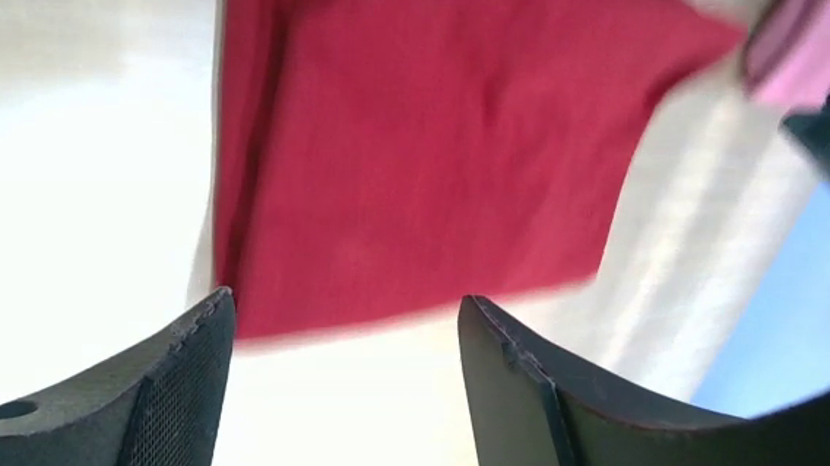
Question: Is the gripper's aim off the red cloth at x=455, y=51 by no more than 30 mm? Return JSON.
Answer: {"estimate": false}

Question: Give the along-axis distance from the fingertip plane to the red cloth. (Unit: millimeters) No need to be exact. Return JSON.
Answer: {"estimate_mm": 149}

